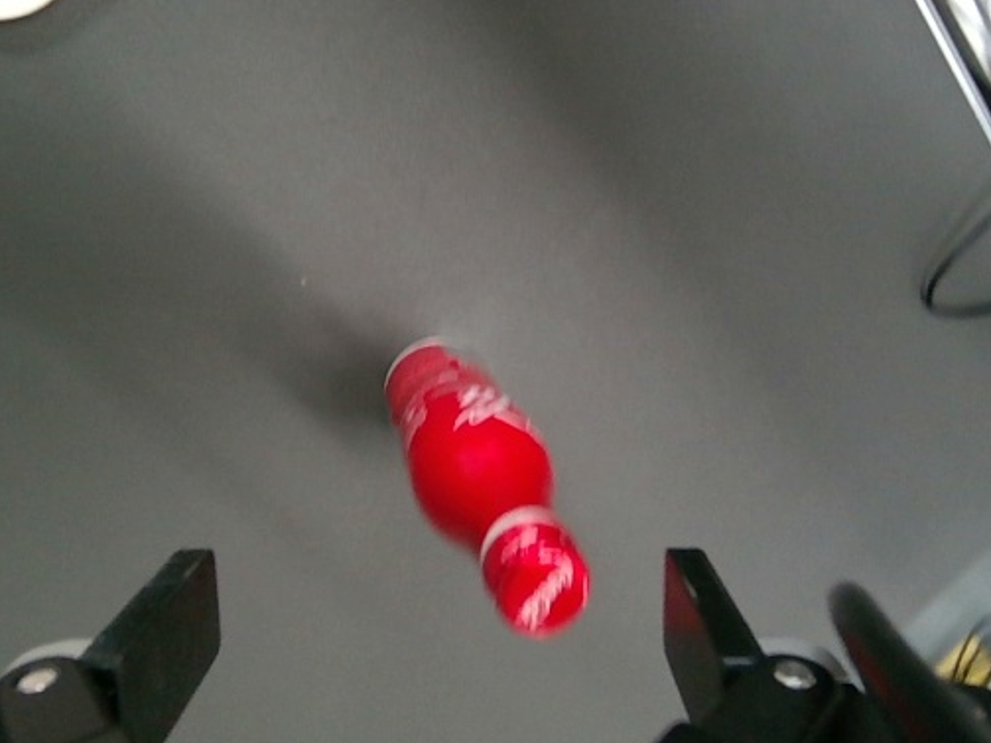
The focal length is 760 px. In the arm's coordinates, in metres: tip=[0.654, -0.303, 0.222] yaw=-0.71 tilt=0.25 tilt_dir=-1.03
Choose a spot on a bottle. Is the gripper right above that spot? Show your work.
Bottle: at (481, 475)
Spot straight below the gripper: (355, 325)
Offset right in the image ~ 0.025 m
Offset up in the image ~ -0.013 m
Image right, in the arm's axes = (cos(yaw), sin(yaw)) = (cos(-0.71), sin(-0.71)) = (0.758, -0.652)
Image up, in the arm's axes = (-sin(yaw), cos(yaw)) = (0.652, 0.758)
Move = offset right * image right + offset up * image up = 0.025 * (0.758, -0.652) + (-0.013) * (0.652, 0.758) = (0.010, -0.026) m
Goal = tip + move = (0.654, -0.303) + (0.010, -0.026) = (0.664, -0.329) m
Length of the move = sqrt(0.010**2 + (-0.026)**2) = 0.028 m
Lined up (within 0.02 m)? 0.028 >= 0.02, so no
